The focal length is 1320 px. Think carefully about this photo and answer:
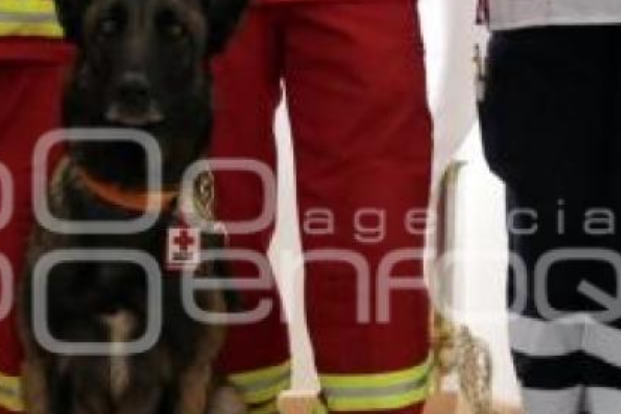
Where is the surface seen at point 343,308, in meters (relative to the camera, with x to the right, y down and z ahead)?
(0.05, 0.17, 2.19)

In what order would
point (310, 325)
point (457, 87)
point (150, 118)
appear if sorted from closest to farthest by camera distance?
point (150, 118) < point (310, 325) < point (457, 87)

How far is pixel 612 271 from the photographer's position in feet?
7.31

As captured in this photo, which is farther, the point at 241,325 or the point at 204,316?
the point at 241,325

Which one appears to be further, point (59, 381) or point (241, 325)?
point (241, 325)

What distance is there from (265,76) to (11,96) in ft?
1.41

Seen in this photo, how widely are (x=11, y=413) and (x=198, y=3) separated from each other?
2.39ft

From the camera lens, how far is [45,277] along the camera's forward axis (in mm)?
1903

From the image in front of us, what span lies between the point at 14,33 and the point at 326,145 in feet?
1.73

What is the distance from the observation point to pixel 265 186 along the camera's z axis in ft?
7.55

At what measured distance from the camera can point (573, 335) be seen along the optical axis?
2.30 metres

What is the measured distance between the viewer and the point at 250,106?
7.41ft

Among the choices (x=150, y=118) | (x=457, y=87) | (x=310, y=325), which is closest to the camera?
(x=150, y=118)

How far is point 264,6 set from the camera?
2199mm

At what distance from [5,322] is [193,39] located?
1.87 ft

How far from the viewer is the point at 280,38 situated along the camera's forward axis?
225 cm

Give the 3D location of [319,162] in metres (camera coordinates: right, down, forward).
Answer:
(0.02, -0.07, 2.19)

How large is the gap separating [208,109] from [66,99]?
0.21 m

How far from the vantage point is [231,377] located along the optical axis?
2.34 meters

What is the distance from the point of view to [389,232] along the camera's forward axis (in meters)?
2.17

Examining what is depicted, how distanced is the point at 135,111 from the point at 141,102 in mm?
17

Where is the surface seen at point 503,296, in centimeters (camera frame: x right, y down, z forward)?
(54, 25, 367)
